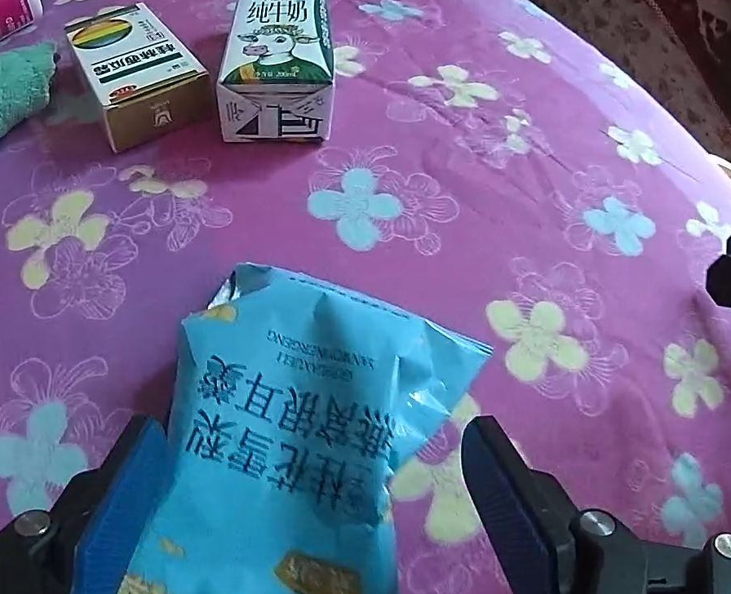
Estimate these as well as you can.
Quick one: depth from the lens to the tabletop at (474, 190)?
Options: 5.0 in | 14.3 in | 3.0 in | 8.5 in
8.5 in
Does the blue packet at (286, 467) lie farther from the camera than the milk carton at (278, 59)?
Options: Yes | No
No
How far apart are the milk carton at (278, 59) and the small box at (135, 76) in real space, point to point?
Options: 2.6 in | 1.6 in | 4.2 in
2.6 in
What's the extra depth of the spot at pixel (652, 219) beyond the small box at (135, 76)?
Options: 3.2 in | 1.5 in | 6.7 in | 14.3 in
1.5 in
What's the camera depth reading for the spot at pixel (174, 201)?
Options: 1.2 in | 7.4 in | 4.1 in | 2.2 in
7.4 in
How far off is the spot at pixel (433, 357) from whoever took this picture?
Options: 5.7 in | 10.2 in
5.7 in
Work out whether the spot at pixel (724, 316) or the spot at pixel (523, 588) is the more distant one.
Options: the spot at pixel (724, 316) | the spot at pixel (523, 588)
the spot at pixel (724, 316)
